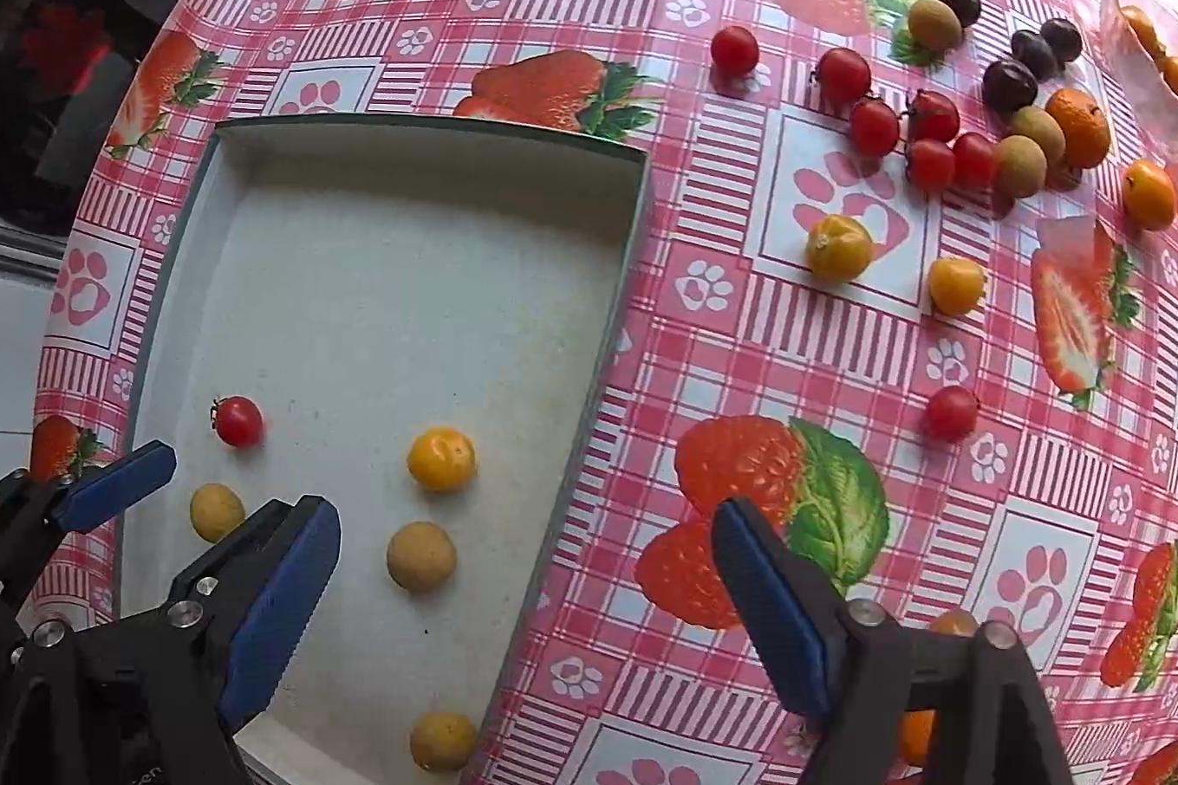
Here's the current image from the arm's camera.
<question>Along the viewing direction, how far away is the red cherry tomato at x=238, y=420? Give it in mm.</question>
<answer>Depth: 202 millimeters.</answer>
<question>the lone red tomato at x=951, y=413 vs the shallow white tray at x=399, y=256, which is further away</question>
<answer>The shallow white tray lies farther out.</answer>
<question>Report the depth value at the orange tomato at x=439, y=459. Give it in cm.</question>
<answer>Estimated at 17.2 centimeters.</answer>
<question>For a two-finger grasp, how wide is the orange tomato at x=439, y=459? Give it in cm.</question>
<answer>That'd be about 2.4 centimeters.</answer>
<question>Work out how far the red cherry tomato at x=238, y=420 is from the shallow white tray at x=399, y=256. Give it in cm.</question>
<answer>9.7 centimeters</answer>
